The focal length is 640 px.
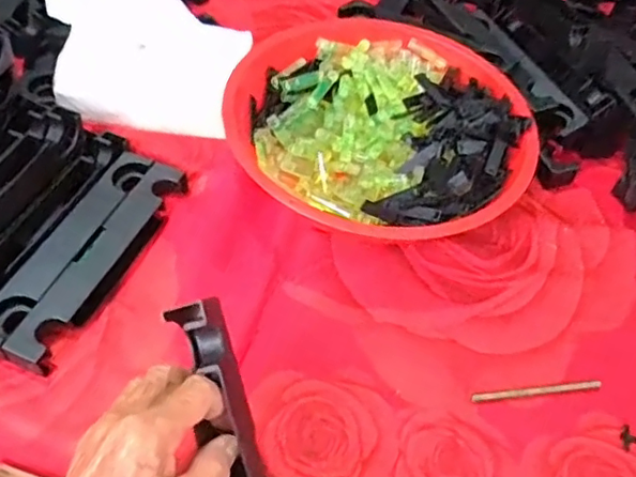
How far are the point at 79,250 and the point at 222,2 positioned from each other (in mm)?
383

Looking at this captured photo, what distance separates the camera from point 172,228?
517mm

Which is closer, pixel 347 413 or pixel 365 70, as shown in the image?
pixel 347 413

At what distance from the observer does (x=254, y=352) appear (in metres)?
0.463

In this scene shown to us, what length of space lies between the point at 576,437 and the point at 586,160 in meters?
0.286

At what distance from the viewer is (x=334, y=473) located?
1.357 feet

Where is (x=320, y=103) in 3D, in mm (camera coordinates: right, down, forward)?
(2, -120, 564)

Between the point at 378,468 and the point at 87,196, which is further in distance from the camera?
the point at 87,196

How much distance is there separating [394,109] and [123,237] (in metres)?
0.252

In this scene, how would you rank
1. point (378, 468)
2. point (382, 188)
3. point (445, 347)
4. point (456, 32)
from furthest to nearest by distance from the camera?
point (456, 32) > point (382, 188) > point (445, 347) > point (378, 468)

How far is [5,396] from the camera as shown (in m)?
0.427

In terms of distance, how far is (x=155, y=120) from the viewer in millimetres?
567

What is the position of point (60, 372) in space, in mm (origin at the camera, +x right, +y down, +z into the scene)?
(-179, 93, 438)

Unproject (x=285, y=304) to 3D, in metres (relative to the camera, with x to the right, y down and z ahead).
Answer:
(-0.025, 0.050, 0.486)

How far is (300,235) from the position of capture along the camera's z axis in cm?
51.9

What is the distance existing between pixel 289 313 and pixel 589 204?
29.2cm

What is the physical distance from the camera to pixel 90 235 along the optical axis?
485mm

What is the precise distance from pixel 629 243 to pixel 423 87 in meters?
0.223

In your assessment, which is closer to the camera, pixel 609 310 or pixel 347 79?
pixel 609 310

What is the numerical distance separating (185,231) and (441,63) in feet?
0.911

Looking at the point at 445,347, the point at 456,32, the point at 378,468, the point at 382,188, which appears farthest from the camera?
the point at 456,32

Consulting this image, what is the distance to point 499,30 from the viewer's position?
0.676 m

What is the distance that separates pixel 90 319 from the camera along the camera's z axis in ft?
1.521
